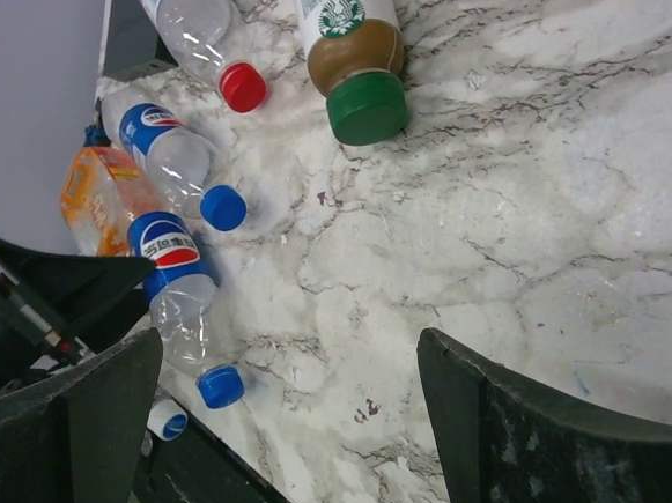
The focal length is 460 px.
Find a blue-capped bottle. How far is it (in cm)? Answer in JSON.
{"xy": [177, 160], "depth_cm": 35.0}
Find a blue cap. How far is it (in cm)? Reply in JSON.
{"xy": [223, 209], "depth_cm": 32.2}
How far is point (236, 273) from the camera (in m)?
0.37
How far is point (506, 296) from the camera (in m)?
0.21
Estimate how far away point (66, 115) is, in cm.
67.8
